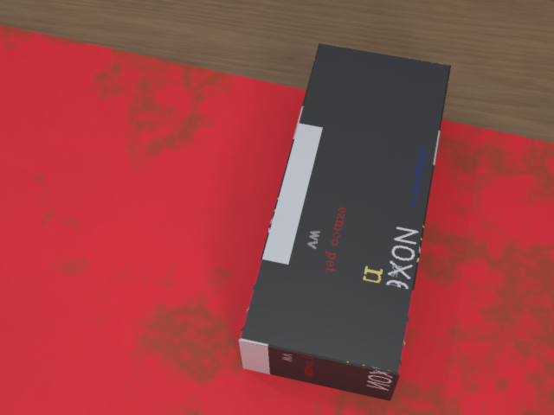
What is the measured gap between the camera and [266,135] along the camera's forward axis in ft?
1.430

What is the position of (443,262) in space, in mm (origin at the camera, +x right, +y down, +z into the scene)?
(81, 27, 397)

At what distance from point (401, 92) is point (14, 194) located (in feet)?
0.667

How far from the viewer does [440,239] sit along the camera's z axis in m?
0.403

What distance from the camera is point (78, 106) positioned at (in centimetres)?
44.7

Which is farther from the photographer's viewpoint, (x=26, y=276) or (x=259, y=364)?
(x=26, y=276)

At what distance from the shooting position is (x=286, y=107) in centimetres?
44.5

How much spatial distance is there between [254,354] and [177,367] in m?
0.043

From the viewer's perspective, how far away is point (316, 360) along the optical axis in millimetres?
339

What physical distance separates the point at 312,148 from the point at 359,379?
11.0 cm

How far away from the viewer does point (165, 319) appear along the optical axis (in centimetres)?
38.5

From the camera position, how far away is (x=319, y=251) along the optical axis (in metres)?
0.359

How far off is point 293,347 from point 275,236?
0.172 ft

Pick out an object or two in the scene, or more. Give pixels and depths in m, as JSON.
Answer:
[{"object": "box", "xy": [348, 225], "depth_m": 0.365}]

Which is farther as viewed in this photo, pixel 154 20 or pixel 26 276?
pixel 154 20

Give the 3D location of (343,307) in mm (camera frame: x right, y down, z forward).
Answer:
(28, 42, 346)

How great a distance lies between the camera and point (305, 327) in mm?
342

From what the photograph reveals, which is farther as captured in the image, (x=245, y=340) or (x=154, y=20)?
(x=154, y=20)
